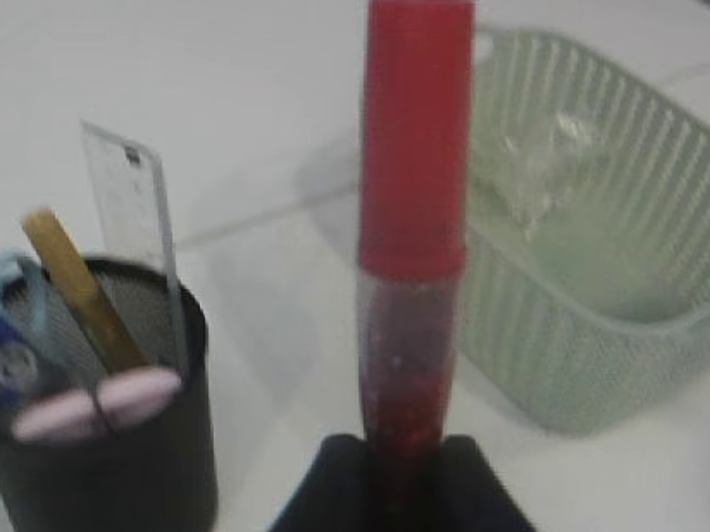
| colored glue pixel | (x=414, y=216) |
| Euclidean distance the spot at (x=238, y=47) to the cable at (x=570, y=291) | not in this picture |
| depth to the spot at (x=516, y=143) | 495mm |
